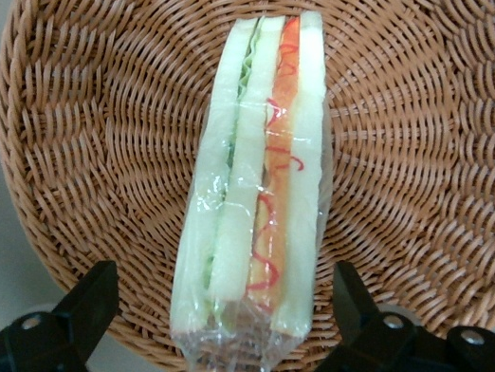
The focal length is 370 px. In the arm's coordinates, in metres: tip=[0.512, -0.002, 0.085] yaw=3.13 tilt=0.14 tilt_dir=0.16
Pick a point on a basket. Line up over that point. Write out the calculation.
Basket: at (437, 6)
Where the gripper would land: (228, 267)
Error right in the picture ≈ 0.101 m
Error up in the picture ≈ 0.119 m
Picture right, in the arm's axes = (cos(yaw), sin(yaw)) = (cos(3.13), sin(3.13)) = (-1.000, 0.012)
Picture up, in the arm's axes = (-sin(yaw), cos(yaw)) = (-0.012, -1.000)
Move = error right * picture right + error up * picture up = 0.101 * (-1.000, 0.012) + 0.119 * (-0.012, -1.000) = (-0.102, -0.118) m
Goal = tip + move = (0.512, -0.002) + (-0.102, -0.118) = (0.410, -0.120) m
Length of the move = sqrt((-0.102)^2 + (-0.118)^2) = 0.156 m
Lined up to begin with (within 0.02 m)? 0.156 >= 0.02, so no
